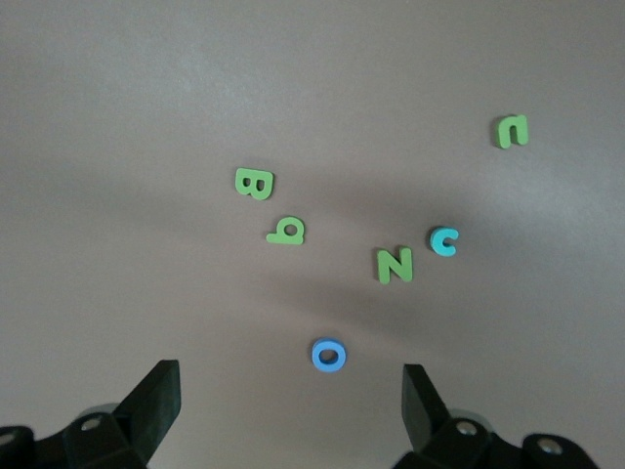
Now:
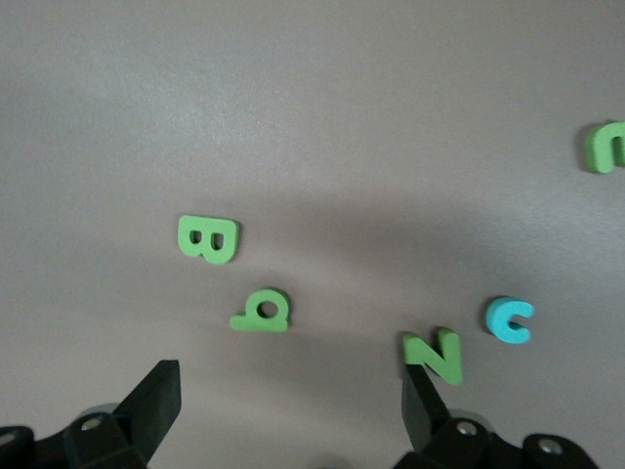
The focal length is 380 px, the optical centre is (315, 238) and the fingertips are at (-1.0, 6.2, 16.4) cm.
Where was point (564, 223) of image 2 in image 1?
[481, 180]
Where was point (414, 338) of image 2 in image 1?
[383, 251]
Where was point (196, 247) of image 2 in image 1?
[247, 189]
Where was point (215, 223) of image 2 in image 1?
[259, 173]
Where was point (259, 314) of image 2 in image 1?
[285, 232]
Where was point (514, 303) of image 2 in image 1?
[447, 230]
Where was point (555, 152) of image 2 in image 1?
[476, 134]
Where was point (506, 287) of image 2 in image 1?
[443, 220]
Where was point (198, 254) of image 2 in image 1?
[248, 193]
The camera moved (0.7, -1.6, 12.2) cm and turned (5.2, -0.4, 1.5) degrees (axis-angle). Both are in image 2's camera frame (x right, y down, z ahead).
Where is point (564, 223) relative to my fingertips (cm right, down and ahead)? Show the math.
Same point in image 1: (481, 180)
Lens distortion: small
Corrected for the turn = (481, 180) rotated by (-5.2, 0.4, -1.5) degrees = (481, 210)
Disparity in x = 481 − 564 = -83 px
Pixels from centre = 481 − 315 = 166 px
Depth = (focal length × move right − pixels from centre × move ahead) / disparity = (380 × 0.7 − 166 × 12.2) / (-83) = (266 − 2025.2) / (-83) = -1759.2 / (-83) = 21.2 cm
Right of the camera ≈ 14.1 cm
Down from the camera ≈ -0.9 cm
From the fingertips = (right, down, depth) − fingertips = (14.1, -0.9, 21.2) − (-1.0, 6.2, 16.4) = (15.1, -7.1, 4.8) cm
Between the fingers? no
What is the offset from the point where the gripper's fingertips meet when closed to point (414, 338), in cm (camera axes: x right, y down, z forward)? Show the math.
Same point in image 1: (383, 251)
Lens distortion: small
Corrected for the turn = (383, 251) rotated by (-5.2, 0.4, -1.5) degrees = (387, 284)
Disparity in y = 284 − 338 = -54 px
Pixels from centre = 284 − 238 = 46 px
Depth = (focal length × move down − pixels from centre × move ahead) / disparity = (380 × (-1.6) − 46 × 12.2) / (-54) = (-608 − 561.2) / (-54) = -1169.2 / (-54) = 21.7 cm
Right of the camera = (x − centre x) × depth / focal length = (414 − 315) × 21.7 / 380 = 5.7 cm
Down from the camera = (y − centre y) × depth / focal length = (338 − 238) × 21.7 / 380 = 5.7 cm
From the fingertips = (right, down, depth) − fingertips = (5.7, 5.7, 21.7) − (-1.0, 6.2, 16.4) = (6.7, -0.5, 5.3) cm
Between the fingers? no
